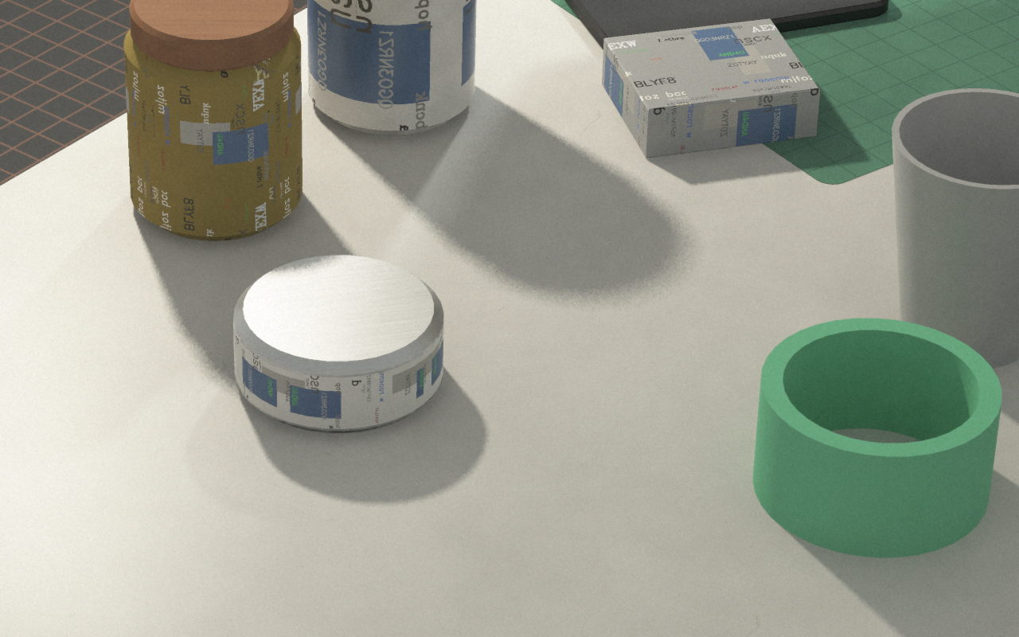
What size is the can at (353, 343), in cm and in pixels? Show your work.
Physical size ≈ 8.3 cm
Edge pixels: (234, 343), (443, 343)
Size in the image = 443 − 234 = 209 px
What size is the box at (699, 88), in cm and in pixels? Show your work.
Physical size ≈ 9.2 cm
Edge pixels: (612, 99), (809, 76)
Size in the image = √((809 − 612)² + (99 − 76)²) = 198 px
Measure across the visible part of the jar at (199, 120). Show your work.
Physical size ≈ 7.4 cm
Edge pixels: (127, 121), (301, 119)
Size in the image = √((301 − 127)² + (121 − 119)²) = 174 px
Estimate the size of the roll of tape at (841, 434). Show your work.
Physical size ≈ 9.1 cm
Edge pixels: (757, 427), (995, 448)
Size in the image = √((995 − 757)² + (448 − 427)²) = 239 px
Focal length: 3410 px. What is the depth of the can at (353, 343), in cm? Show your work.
Distance from the camera = focal length × physical size / size in the image = 3410 × 8.3 / 209 = 135.4 cm
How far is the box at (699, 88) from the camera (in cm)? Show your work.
Distance from the camera = focal length × physical size / size in the image = 3410 × 9.2 / 198 = 158.4 cm
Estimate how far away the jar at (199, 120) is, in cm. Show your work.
Distance from the camera = focal length × physical size / size in the image = 3410 × 7.4 / 174 = 145.0 cm
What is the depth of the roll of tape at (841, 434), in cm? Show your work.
Distance from the camera = focal length × physical size / size in the image = 3410 × 9.1 / 239 = 129.8 cm
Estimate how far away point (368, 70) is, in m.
1.532
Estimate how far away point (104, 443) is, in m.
1.355
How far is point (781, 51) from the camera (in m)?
1.577
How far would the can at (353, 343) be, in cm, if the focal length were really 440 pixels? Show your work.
Distance from the camera = focal length × physical size / size in the image = 440 × 8.3 / 209 = 17.5 cm
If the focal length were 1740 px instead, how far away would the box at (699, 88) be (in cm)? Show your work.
Distance from the camera = focal length × physical size / size in the image = 1740 × 9.2 / 198 = 80.8 cm
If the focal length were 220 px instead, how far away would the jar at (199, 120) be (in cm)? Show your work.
Distance from the camera = focal length × physical size / size in the image = 220 × 7.4 / 174 = 9.4 cm
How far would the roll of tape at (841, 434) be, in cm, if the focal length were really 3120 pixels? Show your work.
Distance from the camera = focal length × physical size / size in the image = 3120 × 9.1 / 239 = 118.8 cm
